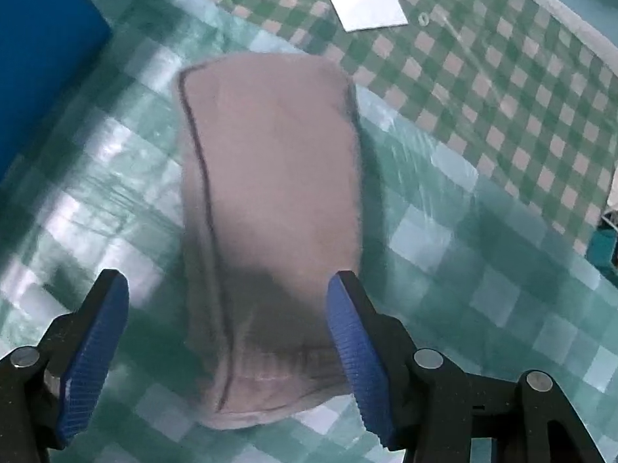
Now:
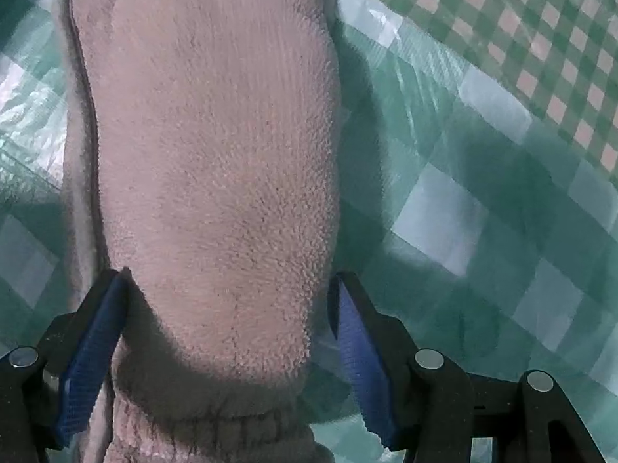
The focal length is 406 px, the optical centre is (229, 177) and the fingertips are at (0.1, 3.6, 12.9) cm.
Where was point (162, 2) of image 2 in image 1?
[250, 97]
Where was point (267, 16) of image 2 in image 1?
[317, 112]
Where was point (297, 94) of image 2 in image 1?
[338, 166]
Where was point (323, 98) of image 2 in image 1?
[353, 169]
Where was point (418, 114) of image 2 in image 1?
[405, 173]
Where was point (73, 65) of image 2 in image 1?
[191, 135]
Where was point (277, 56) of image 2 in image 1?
[327, 141]
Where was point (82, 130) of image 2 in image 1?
[201, 181]
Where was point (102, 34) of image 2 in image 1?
[211, 115]
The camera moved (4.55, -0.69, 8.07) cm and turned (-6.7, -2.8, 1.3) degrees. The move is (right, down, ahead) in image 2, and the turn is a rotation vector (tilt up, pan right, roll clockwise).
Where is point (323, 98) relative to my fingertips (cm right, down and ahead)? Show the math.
In image 1: (353, 169)
Lens distortion: too large to triangulate
Depth by eye ≈ 11.3 cm
Right of the camera = (x - centre x) · depth / focal length = (323 - 229) · 11.3 / 406 = 2.6 cm
Down from the camera = (y - centre y) · depth / focal length = (98 - 177) · 11.3 / 406 = -2.2 cm
From the fingertips = (right, down, depth) - fingertips = (2.6, -2.2, 11.3) - (0.1, 3.6, 12.9) = (2.5, -5.8, -1.6) cm
Between the fingers? no
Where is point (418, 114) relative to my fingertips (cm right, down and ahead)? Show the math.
In image 1: (405, 173)
Lens distortion: too large to triangulate
Depth by eye ≈ 13.9 cm
Right of the camera ≈ 7.1 cm
Down from the camera ≈ -2.3 cm
From the fingertips = (right, down, depth) - fingertips = (7.1, -2.3, 13.9) - (0.1, 3.6, 12.9) = (7.0, -5.9, 1.0) cm
Between the fingers? no
